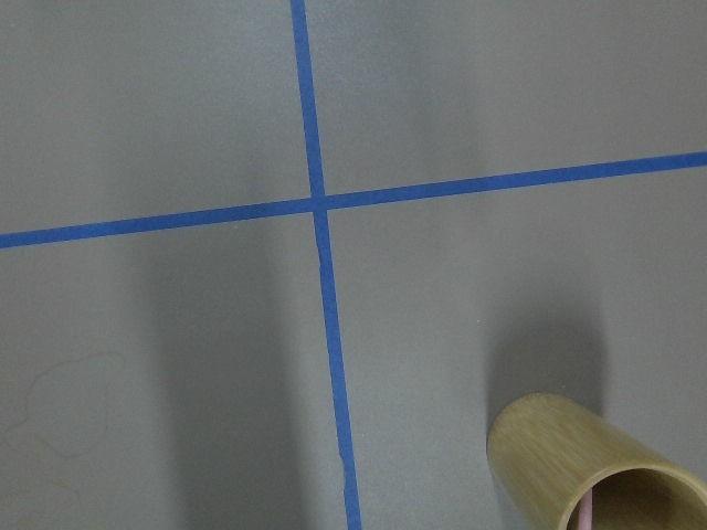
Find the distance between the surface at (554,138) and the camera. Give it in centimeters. 35.8 cm
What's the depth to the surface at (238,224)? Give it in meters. 0.364 m
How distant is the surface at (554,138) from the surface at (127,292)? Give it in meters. 0.321 m
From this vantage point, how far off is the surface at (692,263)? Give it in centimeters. 35.7 cm
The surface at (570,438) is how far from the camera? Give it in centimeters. 27.2 cm
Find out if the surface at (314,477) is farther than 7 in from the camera yes
